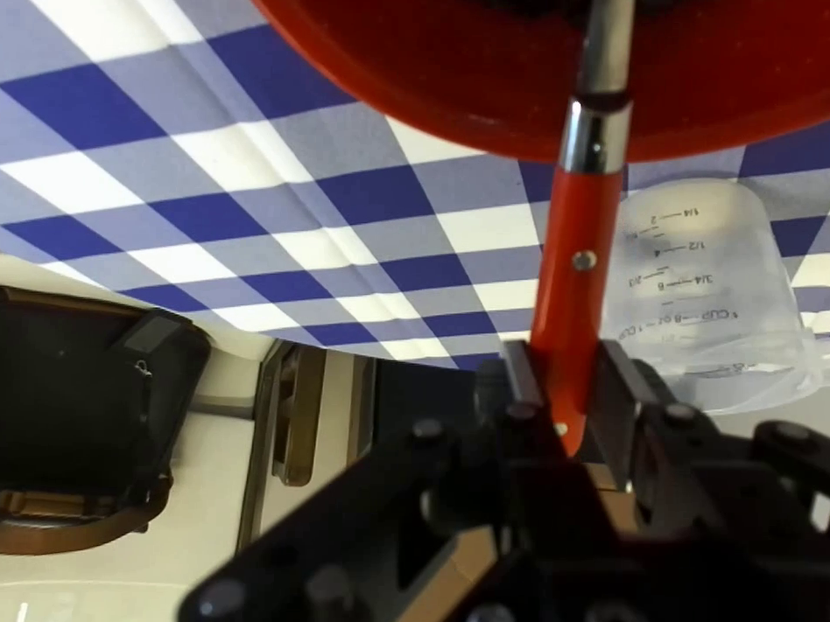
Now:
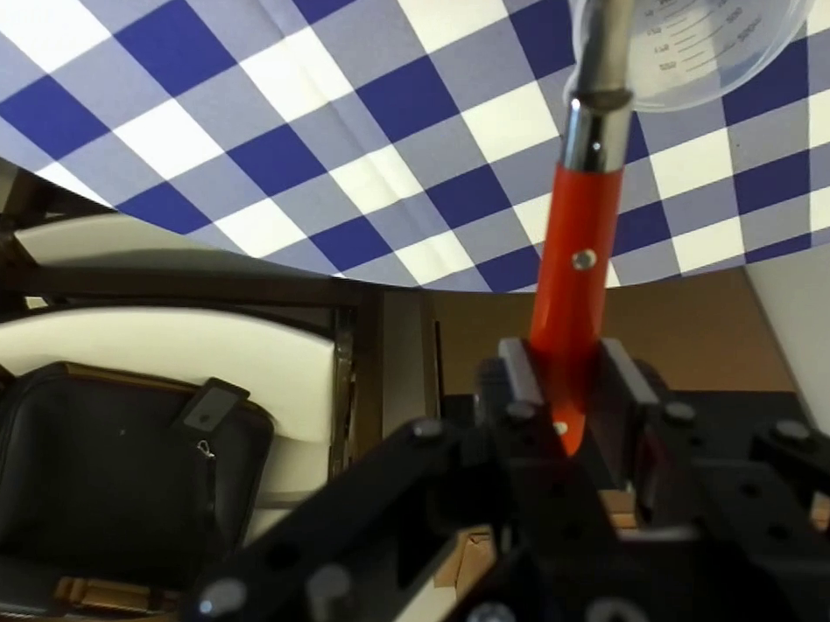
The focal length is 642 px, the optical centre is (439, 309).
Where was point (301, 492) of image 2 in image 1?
[232, 398]
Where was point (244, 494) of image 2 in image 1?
[178, 406]
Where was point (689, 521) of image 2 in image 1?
on the gripper
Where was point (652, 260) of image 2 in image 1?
hidden
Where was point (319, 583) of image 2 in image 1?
on the gripper
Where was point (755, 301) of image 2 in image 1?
hidden
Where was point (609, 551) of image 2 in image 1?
on the gripper
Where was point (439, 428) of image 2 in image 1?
on the gripper
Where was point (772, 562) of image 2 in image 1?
on the gripper
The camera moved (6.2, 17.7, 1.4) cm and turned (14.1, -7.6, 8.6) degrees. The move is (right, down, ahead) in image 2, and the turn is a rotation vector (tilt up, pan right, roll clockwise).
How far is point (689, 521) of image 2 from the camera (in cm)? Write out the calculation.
In image 1: it moves with the camera, so can't triangulate
Estimated depth ≈ 10.3 cm
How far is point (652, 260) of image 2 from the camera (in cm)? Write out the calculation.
In image 1: hidden, so can't triangulate
Estimated depth ≈ 46.7 cm
